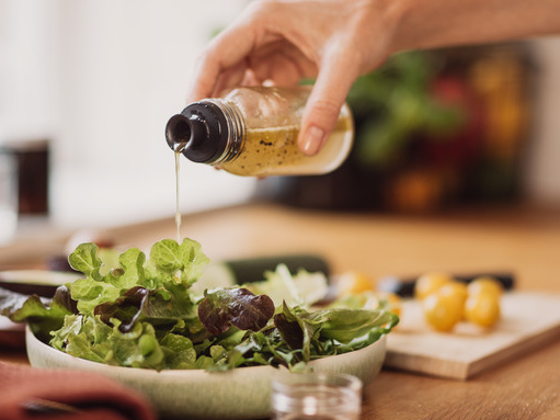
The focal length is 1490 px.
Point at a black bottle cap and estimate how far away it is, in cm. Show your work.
Position in the image: (198, 132)
Edge pixels: (169, 121), (226, 143)
Span in pixels = √((226 − 169)² + (143 − 121)²) = 61 px
True span ≈ 4.3 cm
Distance from the camera = focal length × true span / span in pixels = 1490 × 4.3 / 61 = 105.0 cm
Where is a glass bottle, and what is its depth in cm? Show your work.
Position in the image: (255, 134)
Edge pixels: (168, 127), (352, 140)
Span in pixels = √((352 − 168)² + (140 − 127)²) = 184 px
True span ≈ 13.8 cm
Distance from the camera = focal length × true span / span in pixels = 1490 × 13.8 / 184 = 111.8 cm
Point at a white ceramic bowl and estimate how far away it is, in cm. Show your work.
Position in the image: (207, 384)
Edge pixels: (30, 361), (368, 381)
Span in pixels = √((368 − 30)² + (381 − 361)²) = 339 px
True span ≈ 21.7 cm
Distance from the camera = focal length × true span / span in pixels = 1490 × 21.7 / 339 = 95.4 cm
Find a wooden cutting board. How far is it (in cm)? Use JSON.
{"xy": [480, 342], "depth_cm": 118.3}
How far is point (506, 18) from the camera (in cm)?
129.9
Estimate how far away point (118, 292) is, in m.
0.983
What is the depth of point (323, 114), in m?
1.112
